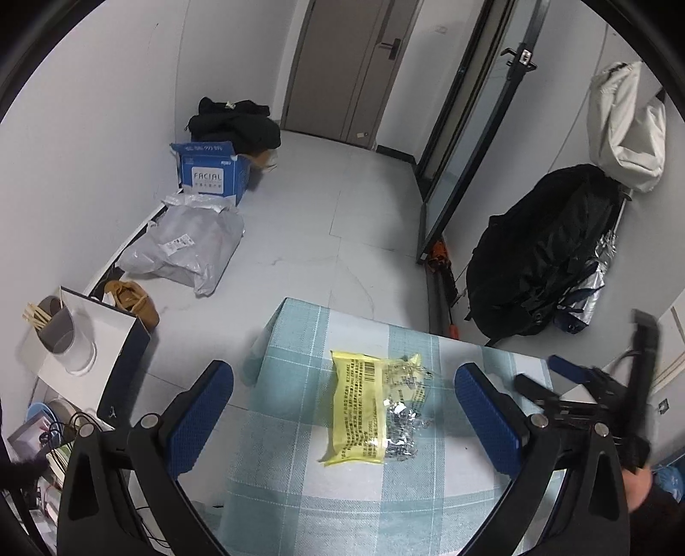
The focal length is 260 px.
What depth does the camera see the spot at column 369, row 291 at in centimeters? Return JSON. Answer: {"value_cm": 95}
I need to know if the spot at column 141, row 296 is closer than 30 centimeters to the camera. Return JSON. Answer: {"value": false}
The spot at column 475, row 329 — depth in centimeters? Return JSON. Answer: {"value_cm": 79}
Which is further into the scene, the spot at column 152, row 219 or the spot at column 390, row 152? Return JSON. Answer: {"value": "spot at column 390, row 152"}
depth of the spot at column 165, row 225
(Unit: centimeters) Return JSON. Answer: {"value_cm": 74}
